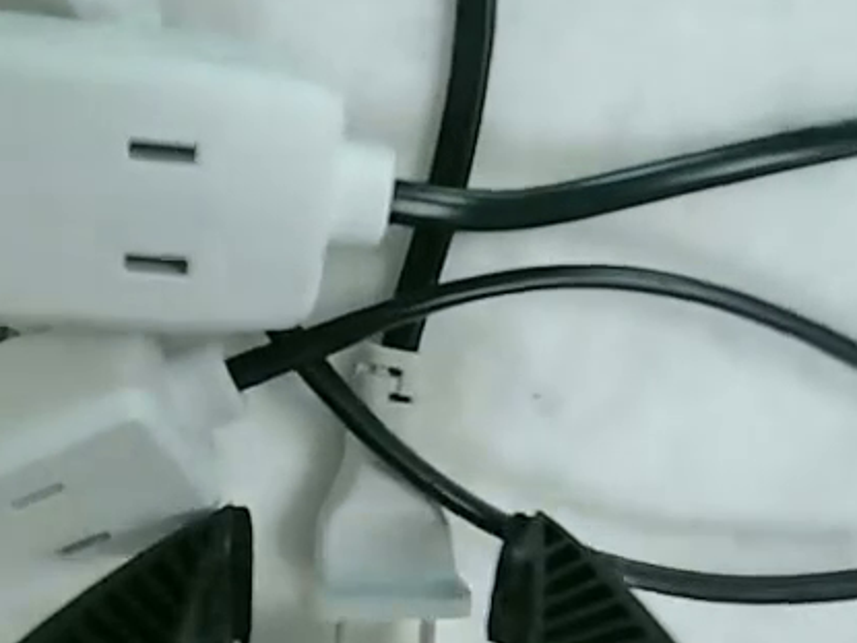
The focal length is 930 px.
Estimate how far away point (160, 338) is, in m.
0.115
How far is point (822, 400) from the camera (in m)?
0.134
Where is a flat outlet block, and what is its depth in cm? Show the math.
Pixel: (98, 178)
Edges: (101, 326), (129, 28)
Span in pixels = √((129 - 101)² + (326 - 28)²) = 299 px
Physical span ≈ 3.0 cm
Depth = focal length × physical span / span in pixels = 930 × 3.0 / 299 = 9.3 cm
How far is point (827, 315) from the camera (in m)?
0.130
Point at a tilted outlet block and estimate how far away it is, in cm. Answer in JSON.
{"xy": [7, 460], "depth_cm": 10.7}
